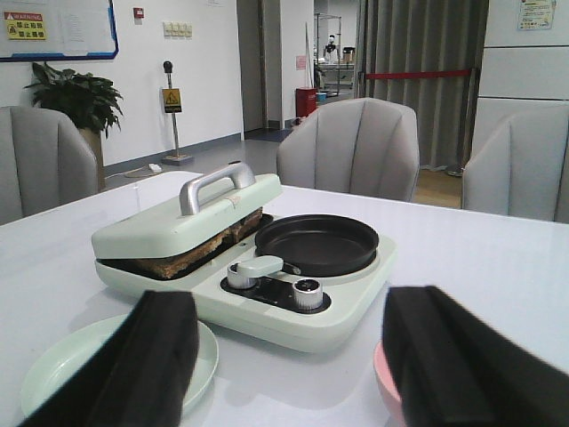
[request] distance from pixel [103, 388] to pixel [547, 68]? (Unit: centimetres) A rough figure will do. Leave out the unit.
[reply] 333
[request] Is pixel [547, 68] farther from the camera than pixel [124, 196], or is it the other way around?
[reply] pixel [547, 68]
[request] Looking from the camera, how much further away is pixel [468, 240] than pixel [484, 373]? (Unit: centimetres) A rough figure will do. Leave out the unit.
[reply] 67
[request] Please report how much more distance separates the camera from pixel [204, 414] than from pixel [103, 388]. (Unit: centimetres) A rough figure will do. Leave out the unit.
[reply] 32
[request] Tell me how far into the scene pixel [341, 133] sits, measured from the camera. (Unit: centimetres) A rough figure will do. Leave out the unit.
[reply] 148
